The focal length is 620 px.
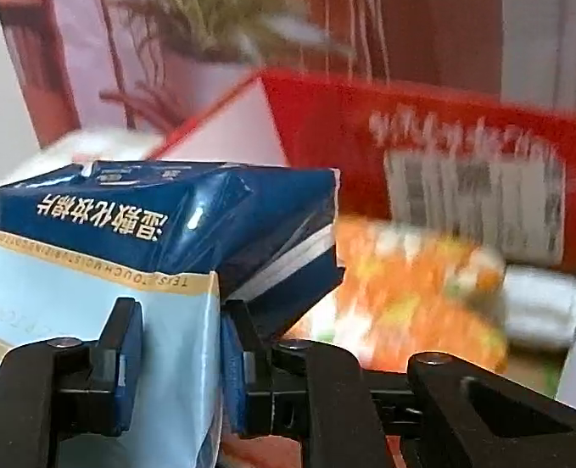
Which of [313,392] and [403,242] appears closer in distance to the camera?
[313,392]

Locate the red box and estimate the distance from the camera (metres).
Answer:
[465, 142], 0.409 metres

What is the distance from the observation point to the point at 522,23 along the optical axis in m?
0.489

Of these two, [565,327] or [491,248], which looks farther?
[491,248]

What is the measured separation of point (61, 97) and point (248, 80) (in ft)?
2.018

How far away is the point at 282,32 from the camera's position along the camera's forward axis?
0.608 m

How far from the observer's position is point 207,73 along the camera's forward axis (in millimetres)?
697

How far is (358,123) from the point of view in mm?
445

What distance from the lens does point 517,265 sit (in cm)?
43.7

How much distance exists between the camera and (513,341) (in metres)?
0.373

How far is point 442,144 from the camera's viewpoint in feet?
1.371

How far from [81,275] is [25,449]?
0.089m

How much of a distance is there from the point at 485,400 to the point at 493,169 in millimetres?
347

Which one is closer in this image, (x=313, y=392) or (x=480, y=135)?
(x=313, y=392)

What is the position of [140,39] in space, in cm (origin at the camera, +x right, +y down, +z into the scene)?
(-18.0, -24.1, 74.8)

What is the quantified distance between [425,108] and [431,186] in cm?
5.8

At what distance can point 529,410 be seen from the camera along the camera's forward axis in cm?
8.0

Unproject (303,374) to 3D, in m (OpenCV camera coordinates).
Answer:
(0.003, 0.021, 0.094)
